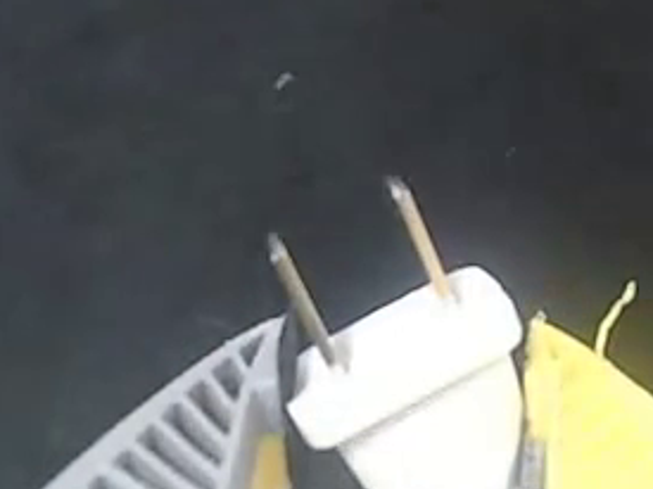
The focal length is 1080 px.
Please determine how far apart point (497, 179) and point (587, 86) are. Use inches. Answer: About 1.0 inches
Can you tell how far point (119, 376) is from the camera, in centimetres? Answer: About 16.6 centimetres
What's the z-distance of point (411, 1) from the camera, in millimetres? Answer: About 184 millimetres
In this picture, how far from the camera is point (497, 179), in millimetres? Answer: About 181 millimetres
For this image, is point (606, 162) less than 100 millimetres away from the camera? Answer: No
